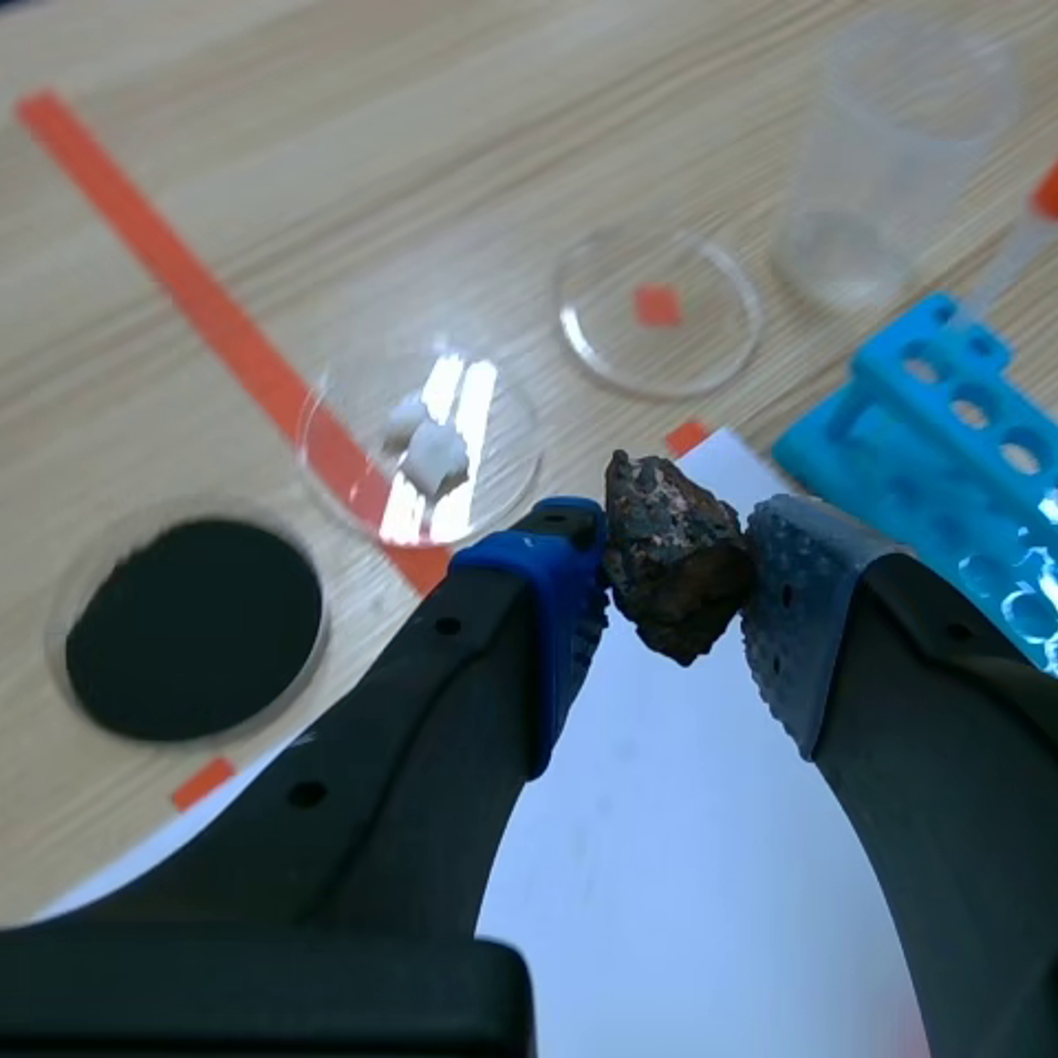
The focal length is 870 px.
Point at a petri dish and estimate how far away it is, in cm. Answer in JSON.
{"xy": [655, 307], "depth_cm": 38.2}
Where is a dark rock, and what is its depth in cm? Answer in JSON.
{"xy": [679, 574], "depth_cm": 13.4}
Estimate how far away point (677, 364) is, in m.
0.368
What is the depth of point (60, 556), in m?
0.301
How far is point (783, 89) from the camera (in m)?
0.462
